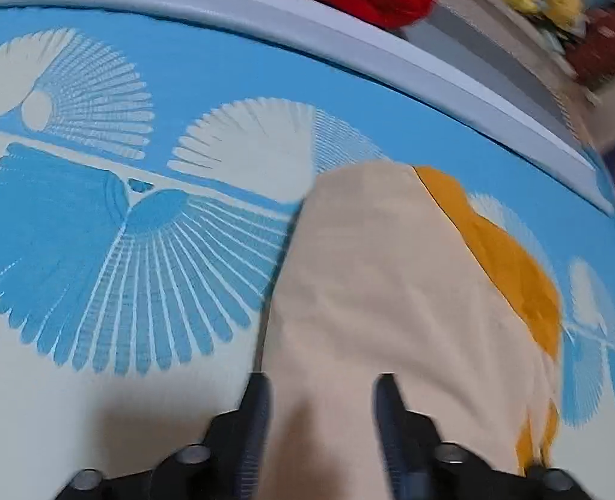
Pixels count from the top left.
Could you estimate how far pixel [559, 290] is from the camera?
=> 0.499 m
nearer the camera? pixel [112, 211] or pixel [350, 339]
=> pixel [350, 339]
Can you estimate how far pixel [251, 106] is from pixel [350, 339]?
=> 0.273 m
i need the depth for pixel [474, 357]
=> 0.243 m
What margin of depth does pixel [251, 106] have over pixel [133, 435]?
=> 0.174 m
